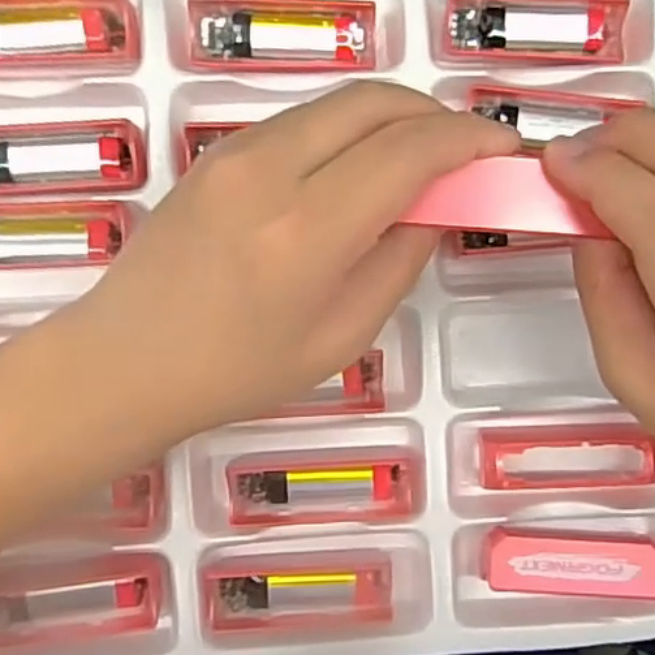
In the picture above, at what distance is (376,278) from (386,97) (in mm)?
54

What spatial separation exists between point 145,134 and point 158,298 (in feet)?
0.445

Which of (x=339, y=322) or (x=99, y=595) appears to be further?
(x=99, y=595)

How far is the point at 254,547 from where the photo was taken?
351 mm

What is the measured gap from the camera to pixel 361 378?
0.352m

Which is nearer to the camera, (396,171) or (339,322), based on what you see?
(396,171)

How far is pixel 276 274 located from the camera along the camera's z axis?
218 millimetres

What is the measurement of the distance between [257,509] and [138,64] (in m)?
0.197

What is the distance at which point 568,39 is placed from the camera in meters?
0.347

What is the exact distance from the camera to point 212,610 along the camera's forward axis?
34.8cm

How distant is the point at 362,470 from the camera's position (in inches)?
13.69

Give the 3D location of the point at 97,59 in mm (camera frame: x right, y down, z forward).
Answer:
(-97, -114, 347)

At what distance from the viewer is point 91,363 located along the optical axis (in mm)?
245

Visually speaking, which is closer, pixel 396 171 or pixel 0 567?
pixel 396 171

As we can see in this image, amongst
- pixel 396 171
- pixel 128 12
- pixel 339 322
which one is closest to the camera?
pixel 396 171

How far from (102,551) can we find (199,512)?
0.141ft

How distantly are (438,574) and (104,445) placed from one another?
16.9 cm

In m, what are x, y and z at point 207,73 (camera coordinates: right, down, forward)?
(-0.051, -0.110, 0.349)

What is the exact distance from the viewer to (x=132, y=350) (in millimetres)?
239

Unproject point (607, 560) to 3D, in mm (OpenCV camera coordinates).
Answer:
(124, 103, 340)

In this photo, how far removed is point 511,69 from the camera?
1.156 ft

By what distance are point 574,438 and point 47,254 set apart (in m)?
0.242

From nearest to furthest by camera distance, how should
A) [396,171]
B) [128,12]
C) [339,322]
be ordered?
[396,171] < [339,322] < [128,12]
